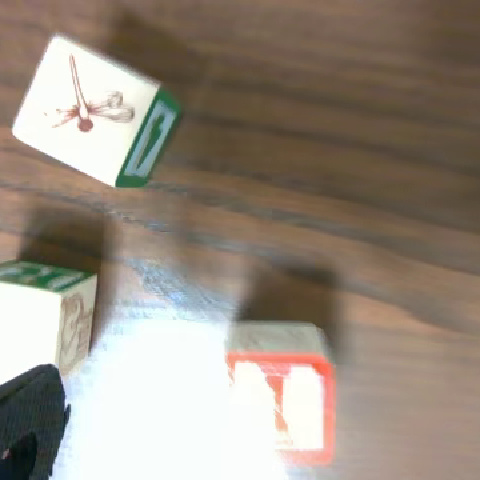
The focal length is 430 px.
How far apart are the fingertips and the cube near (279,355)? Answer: approx. 2.6 centimeters
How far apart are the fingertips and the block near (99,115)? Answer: approx. 8.3 centimeters
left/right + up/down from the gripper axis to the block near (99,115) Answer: 4.5 centimeters left, then 5.3 centimeters up
